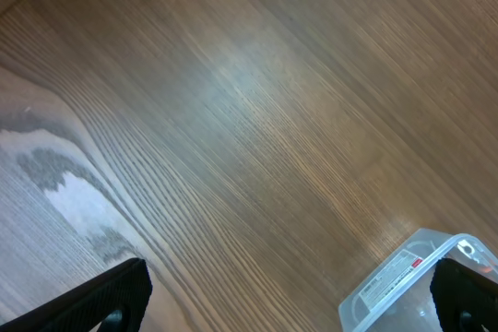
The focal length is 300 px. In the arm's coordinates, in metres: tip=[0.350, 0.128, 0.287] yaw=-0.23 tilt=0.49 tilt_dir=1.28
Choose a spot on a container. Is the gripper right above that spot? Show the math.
Container: pixel (388, 303)
Spot straight below the gripper: (285, 199)
Error right in the image ≈ 0.104 m
Error up in the image ≈ -0.097 m
Image right, in the arm's axes = (cos(yaw), sin(yaw)) = (cos(-0.23), sin(-0.23)) = (0.974, -0.228)
Image up, in the arm's axes = (-sin(yaw), cos(yaw)) = (0.228, 0.974)
Move = error right × image right + error up × image up = 0.104 × (0.974, -0.228) + (-0.097) × (0.228, 0.974) = (0.079, -0.118) m
Goal = tip + move = (0.350, 0.128) + (0.079, -0.118) = (0.429, 0.010) m
Length of the move = √(0.079² + (-0.118)²) = 0.142 m
Lined up (within 0.02 m)? 0.142 ≥ 0.02, so no
